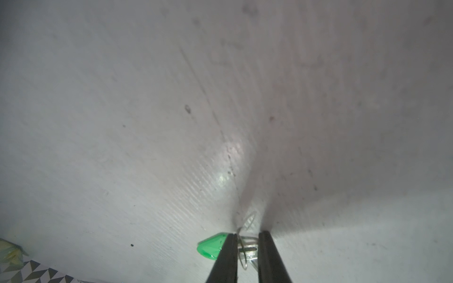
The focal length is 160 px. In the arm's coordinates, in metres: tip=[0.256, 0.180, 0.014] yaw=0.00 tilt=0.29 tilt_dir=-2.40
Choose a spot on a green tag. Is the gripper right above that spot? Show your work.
Green tag: pixel (210, 246)
Where the gripper would land: (241, 235)
Error right in the image ~ -0.023 m
Error up in the image ~ -0.027 m
Image right, in the arm's axes = (cos(yaw), sin(yaw)) = (cos(0.00), sin(0.00)) = (1.000, 0.000)
Image up, in the arm's axes = (-sin(yaw), cos(yaw)) = (0.000, 1.000)
Move = error right * image right + error up * image up = -0.023 * (1.000, 0.000) + (-0.027) * (0.000, 1.000) = (-0.023, -0.027) m
New position = tip + move = (0.256, 0.180) + (-0.023, -0.027) = (0.233, 0.153) m
Distance to move = sqrt((-0.023)**2 + (-0.027)**2) = 0.035 m
Lined up (within 0.02 m)? 0.035 >= 0.02, so no
